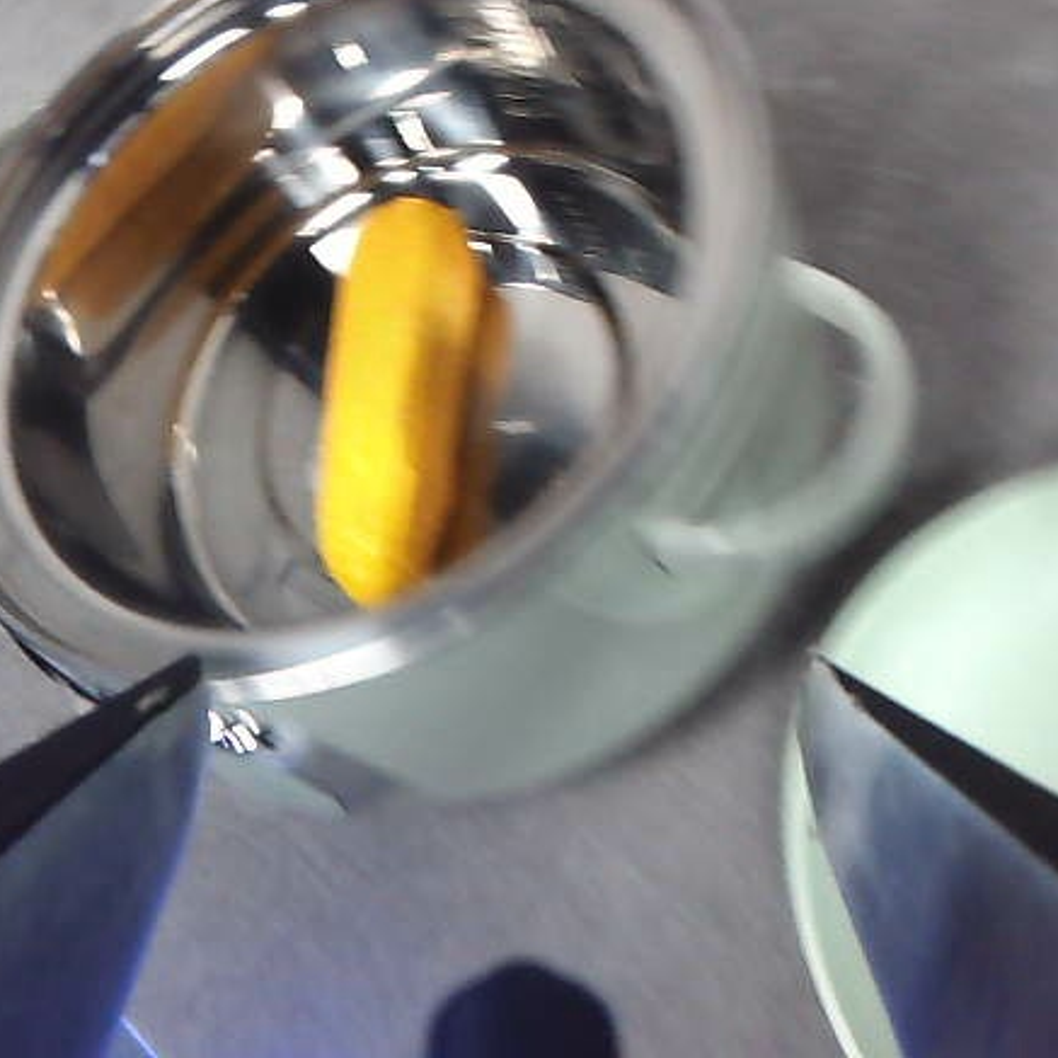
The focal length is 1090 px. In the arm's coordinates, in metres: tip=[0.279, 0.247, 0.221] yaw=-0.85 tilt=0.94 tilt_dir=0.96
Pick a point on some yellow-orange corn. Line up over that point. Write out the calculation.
Yellow-orange corn: at (391, 407)
Spot straight below the gripper: (724, 931)
Offset right in the picture ≈ -0.072 m
Offset up in the picture ≈ 0.132 m
Picture right, in the arm's axes = (cos(yaw), sin(yaw)) = (cos(-0.85), sin(-0.85)) = (0.660, -0.751)
Picture up, in the arm's axes = (-sin(yaw), cos(yaw)) = (0.751, 0.660)
Move = offset right × picture right + offset up × picture up = -0.072 × (0.660, -0.751) + 0.132 × (0.751, 0.660) = (0.052, 0.141) m
New position = tip + move = (0.279, 0.247) + (0.052, 0.141) = (0.331, 0.388) m
Distance to move = √(0.052² + 0.141²) = 0.150 m
Already lined up (within 0.02 m)? 0.150 ≥ 0.02, so no
